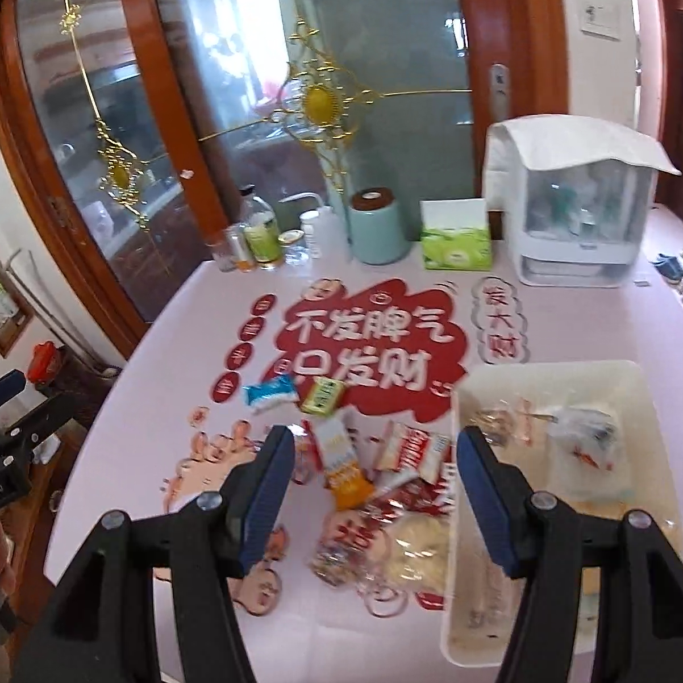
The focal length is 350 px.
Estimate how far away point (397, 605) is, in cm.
28.9
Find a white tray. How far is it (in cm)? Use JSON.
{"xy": [615, 387], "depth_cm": 36.9}
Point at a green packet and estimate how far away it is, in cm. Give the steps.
Pixel: (457, 249)
Endpoints: (422, 250), (491, 248)
Size in pixels = √((491 - 422)² + (250 - 248)²) = 69 px
Real size ≈ 12.9 cm
Depth = focal length × real size / size in pixels = 350 × 12.9 / 69 = 65.4 cm
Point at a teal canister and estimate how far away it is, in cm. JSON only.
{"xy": [375, 216], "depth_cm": 61.8}
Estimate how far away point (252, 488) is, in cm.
8.1
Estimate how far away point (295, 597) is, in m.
0.305
